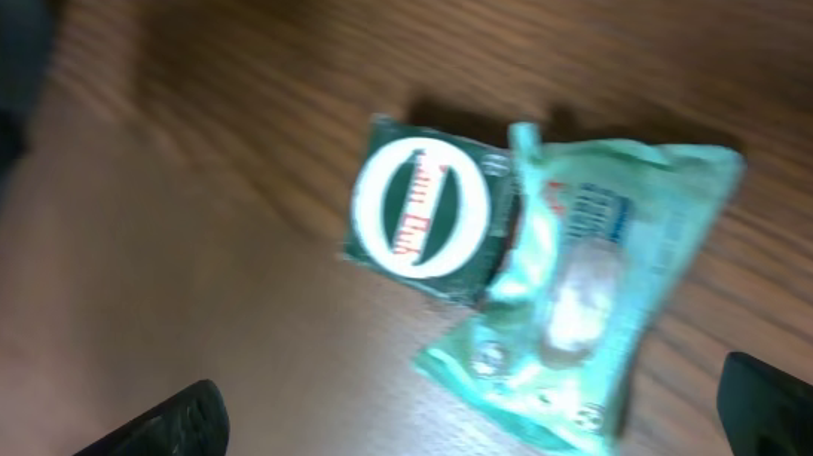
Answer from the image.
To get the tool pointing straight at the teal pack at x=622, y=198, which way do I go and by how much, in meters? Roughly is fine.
right: 0.05, up: 0.02
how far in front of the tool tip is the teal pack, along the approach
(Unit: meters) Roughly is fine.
0.08
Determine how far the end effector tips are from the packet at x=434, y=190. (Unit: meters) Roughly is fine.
0.11
